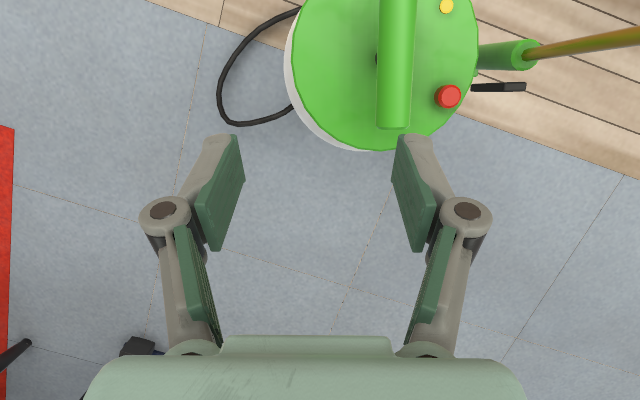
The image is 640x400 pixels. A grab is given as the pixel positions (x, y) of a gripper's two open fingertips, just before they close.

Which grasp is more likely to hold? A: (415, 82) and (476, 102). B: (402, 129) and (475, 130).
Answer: A

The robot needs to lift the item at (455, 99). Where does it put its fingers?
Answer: [[440, 121], [448, 70]]

